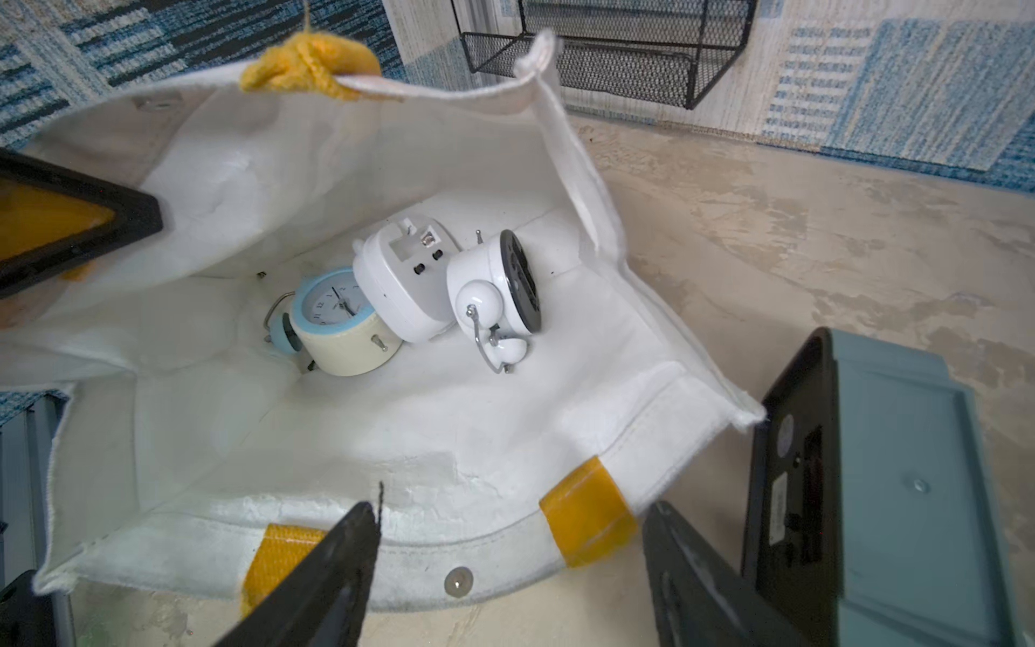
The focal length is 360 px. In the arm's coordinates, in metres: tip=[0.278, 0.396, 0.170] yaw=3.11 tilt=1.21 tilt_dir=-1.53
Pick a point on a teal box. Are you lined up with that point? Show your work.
Teal box: at (908, 475)
Going straight down, the gripper lands at: (563, 608)
Offset right in the image ≈ 0.133 m
Offset up in the image ≈ 0.023 m
Image right, in the arm's axes = (cos(yaw), sin(yaw)) = (cos(3.11), sin(3.11)) = (-1.000, 0.032)
Image up, in the arm's axes = (-sin(yaw), cos(yaw)) = (-0.032, -1.000)
Move = offset right * image right + offset up * image up = 0.133 * (-1.000, 0.032) + 0.023 * (-0.032, -1.000) = (-0.134, -0.019) m
Target = tip + move = (0.278, 0.396) + (-0.134, -0.019) = (0.144, 0.377) m
Distance to move = sqrt((-0.134)^2 + (-0.019)^2) = 0.135 m
Lined up (within 0.02 m)? 0.135 >= 0.02, so no
